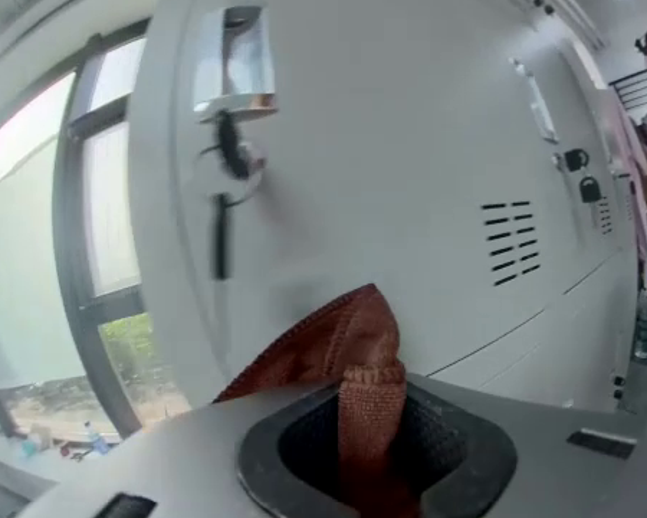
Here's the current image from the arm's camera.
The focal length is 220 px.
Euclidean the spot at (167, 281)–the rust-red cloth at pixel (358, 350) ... 9.8cm
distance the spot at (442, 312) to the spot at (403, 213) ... 6.6cm
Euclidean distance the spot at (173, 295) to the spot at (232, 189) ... 5.9cm
